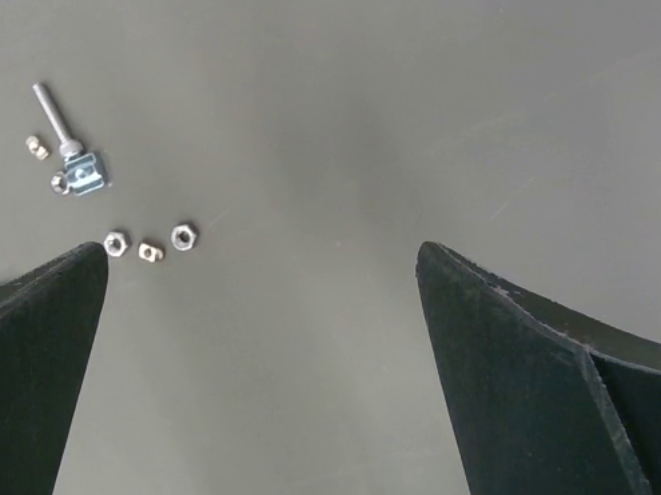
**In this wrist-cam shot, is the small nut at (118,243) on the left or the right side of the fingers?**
left

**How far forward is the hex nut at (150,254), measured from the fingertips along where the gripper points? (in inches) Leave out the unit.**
3.0

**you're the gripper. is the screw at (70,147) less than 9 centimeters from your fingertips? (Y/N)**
N

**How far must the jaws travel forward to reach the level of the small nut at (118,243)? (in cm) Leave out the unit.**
8.4

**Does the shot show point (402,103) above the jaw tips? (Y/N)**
Y

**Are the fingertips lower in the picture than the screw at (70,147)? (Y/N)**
Y

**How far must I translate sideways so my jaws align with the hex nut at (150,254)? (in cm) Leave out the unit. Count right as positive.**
-6.5

